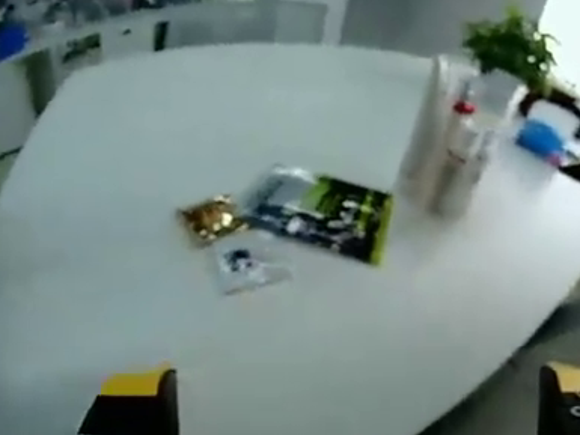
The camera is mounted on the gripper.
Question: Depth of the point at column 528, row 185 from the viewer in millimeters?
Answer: 469mm from the camera.

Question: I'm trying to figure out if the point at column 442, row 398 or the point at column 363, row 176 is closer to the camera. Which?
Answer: The point at column 442, row 398 is in front.

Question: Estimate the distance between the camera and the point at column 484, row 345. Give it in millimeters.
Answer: About 231mm.

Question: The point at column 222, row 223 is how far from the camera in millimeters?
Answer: Its depth is about 326mm.

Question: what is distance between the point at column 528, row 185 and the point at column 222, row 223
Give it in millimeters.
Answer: They're about 527mm apart.

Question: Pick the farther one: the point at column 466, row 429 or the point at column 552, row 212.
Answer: The point at column 552, row 212 is more distant.

